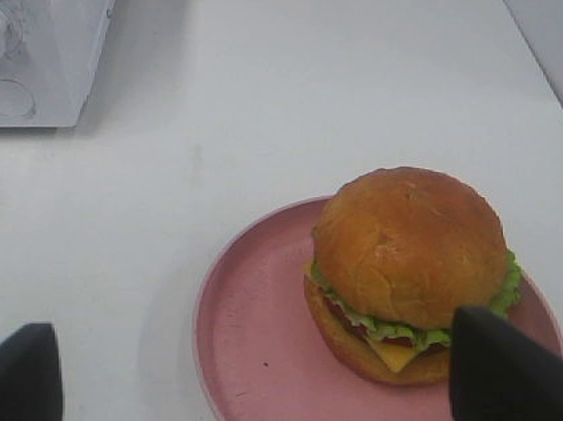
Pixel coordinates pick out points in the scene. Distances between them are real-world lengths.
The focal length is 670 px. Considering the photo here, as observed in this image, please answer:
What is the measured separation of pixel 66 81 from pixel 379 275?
27.9cm

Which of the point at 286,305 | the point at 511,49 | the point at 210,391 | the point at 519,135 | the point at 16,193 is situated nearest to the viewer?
the point at 210,391

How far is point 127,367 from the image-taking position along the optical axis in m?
0.397

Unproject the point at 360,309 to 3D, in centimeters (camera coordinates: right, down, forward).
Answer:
(4.1, 5.2, 35.3)

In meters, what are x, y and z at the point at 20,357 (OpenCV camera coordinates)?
(-0.039, 0.022, 0.099)

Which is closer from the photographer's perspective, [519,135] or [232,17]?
[519,135]

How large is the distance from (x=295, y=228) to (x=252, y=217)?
38 millimetres

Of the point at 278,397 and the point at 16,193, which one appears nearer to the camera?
the point at 278,397

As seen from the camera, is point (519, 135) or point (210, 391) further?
point (519, 135)

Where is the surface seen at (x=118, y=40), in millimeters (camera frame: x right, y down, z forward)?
(-153, -160, 615)

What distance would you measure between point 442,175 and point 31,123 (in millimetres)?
315

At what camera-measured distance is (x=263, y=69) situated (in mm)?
594

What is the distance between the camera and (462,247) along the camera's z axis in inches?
13.52

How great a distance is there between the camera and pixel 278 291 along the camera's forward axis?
0.431 metres

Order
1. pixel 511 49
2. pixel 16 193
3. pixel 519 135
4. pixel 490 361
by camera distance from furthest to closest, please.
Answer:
pixel 511 49
pixel 519 135
pixel 16 193
pixel 490 361

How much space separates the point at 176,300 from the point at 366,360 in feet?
0.423

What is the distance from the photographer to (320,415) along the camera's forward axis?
0.377m

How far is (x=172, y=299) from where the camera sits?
0.430 m

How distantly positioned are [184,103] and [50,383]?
468 mm

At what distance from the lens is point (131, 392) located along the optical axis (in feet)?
1.268

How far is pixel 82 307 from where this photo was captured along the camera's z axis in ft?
1.387

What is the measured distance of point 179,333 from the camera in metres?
0.413

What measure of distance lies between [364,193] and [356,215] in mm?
16
